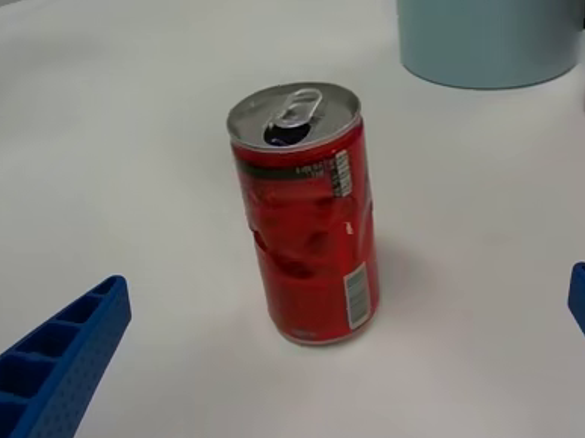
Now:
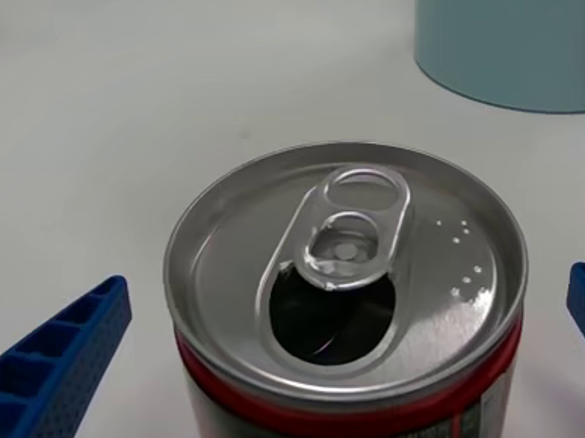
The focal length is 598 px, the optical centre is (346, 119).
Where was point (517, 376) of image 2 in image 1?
[430, 231]
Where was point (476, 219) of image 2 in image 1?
[347, 103]
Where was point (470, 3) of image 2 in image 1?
[426, 18]
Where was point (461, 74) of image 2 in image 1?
[427, 68]
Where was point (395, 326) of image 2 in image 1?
[308, 135]
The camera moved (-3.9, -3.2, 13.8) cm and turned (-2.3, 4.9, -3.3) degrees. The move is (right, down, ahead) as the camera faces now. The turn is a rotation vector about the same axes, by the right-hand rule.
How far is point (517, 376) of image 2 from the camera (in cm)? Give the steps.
Same point in image 1: (430, 231)
Lens distortion: small
With the camera's turn undone = (430, 231) rotated by (2.3, -4.9, 3.3) degrees = (372, 209)
Disparity in y = 209 - 376 = -167 px
Pixels from centre = 209 - 119 = 90 px
Depth = (focal length * move down - pixels from centre * move ahead) / disparity = (598 * (-3.2) - 90 * 13.8) / (-167) = (-1913.6 - 1242) / (-167) = -3155.6 / (-167) = 18.9 cm
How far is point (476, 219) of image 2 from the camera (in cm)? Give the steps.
Same point in image 1: (347, 103)
Lens distortion: small
With the camera's turn undone = (347, 103) rotated by (2.3, -4.9, 3.3) degrees = (297, 77)
Disparity in x = 297 - 476 = -179 px
Pixels from centre = 297 - 346 = -49 px
Depth = (focal length * move right - pixels from centre * move ahead) / disparity = (598 * (-3.9) - (-49) * 13.8) / (-179) = (-2332.2 - (-676.2)) / (-179) = -1656 / (-179) = 9.3 cm
